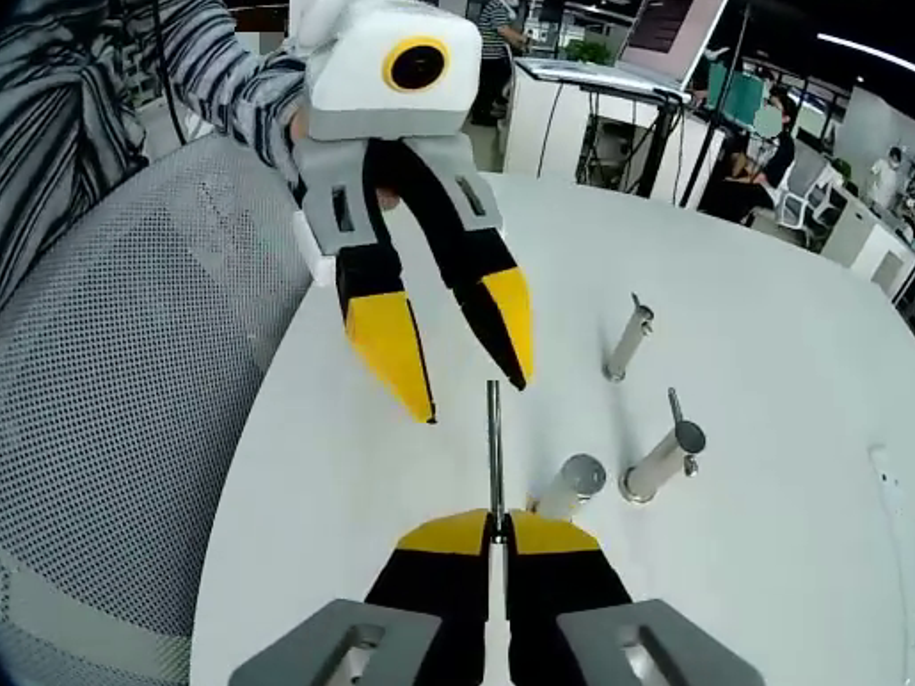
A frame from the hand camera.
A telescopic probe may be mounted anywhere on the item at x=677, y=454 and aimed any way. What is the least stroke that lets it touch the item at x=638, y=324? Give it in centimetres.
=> 5 cm.
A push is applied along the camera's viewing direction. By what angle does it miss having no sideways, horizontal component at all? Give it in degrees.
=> 43 deg.
